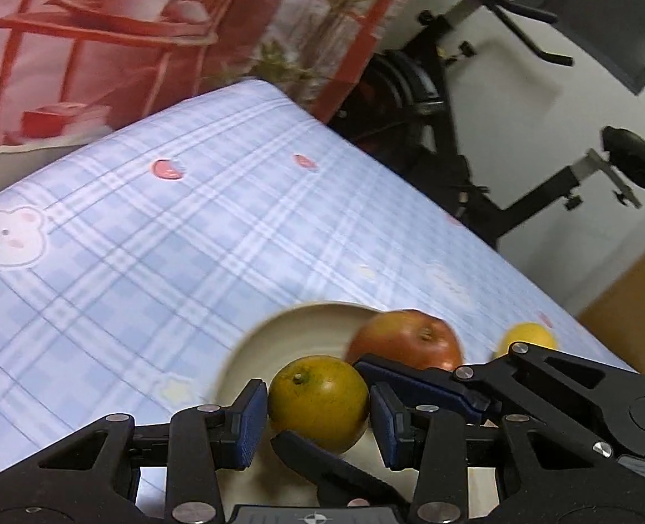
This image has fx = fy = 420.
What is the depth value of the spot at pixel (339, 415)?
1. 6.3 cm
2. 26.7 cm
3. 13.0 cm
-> 3
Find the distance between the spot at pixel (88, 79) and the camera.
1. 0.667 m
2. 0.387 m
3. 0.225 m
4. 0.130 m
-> 1
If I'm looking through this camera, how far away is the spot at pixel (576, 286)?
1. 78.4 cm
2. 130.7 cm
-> 2
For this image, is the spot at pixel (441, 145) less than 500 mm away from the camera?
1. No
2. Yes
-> 1
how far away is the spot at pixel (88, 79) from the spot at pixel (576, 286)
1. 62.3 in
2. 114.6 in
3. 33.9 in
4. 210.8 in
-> 1
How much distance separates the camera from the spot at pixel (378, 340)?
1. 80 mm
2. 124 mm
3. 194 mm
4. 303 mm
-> 3
